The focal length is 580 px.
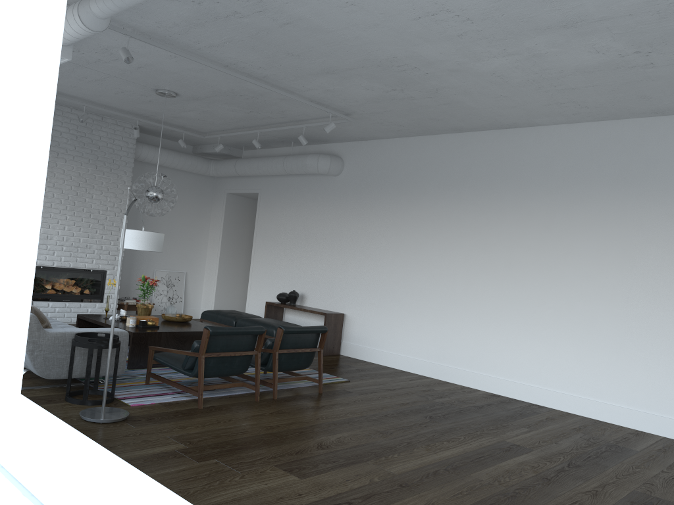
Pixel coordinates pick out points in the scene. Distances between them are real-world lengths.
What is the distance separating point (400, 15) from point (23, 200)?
2.94 metres

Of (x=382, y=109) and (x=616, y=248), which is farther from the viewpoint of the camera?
(x=382, y=109)

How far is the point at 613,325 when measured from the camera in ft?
20.2

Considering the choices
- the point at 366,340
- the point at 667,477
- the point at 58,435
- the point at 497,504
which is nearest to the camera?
the point at 58,435

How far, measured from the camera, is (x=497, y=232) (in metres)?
7.15

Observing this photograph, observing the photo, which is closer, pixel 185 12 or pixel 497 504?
pixel 497 504

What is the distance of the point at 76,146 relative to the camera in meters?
8.73

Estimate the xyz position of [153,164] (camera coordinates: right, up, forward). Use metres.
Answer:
(-3.24, 1.55, 10.31)

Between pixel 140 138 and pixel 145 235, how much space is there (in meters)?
4.73

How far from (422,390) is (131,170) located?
582 cm

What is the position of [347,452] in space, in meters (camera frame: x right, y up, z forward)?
(0.08, -1.45, 4.21)

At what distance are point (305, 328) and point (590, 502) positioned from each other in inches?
116

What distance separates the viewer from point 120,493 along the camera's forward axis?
1.76 meters

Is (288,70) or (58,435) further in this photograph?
(288,70)

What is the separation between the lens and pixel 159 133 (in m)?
9.93

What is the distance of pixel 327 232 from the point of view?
9.12m

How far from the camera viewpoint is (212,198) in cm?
1125

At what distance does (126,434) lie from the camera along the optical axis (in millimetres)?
4090

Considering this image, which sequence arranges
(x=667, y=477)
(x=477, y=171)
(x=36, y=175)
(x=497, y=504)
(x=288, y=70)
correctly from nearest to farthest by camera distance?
(x=36, y=175)
(x=497, y=504)
(x=667, y=477)
(x=288, y=70)
(x=477, y=171)

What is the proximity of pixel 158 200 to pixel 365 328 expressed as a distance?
11.2 feet

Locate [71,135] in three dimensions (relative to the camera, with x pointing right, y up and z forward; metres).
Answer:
(-3.94, 1.73, 8.65)

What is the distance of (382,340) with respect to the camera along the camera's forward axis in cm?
821

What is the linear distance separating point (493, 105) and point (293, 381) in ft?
11.9
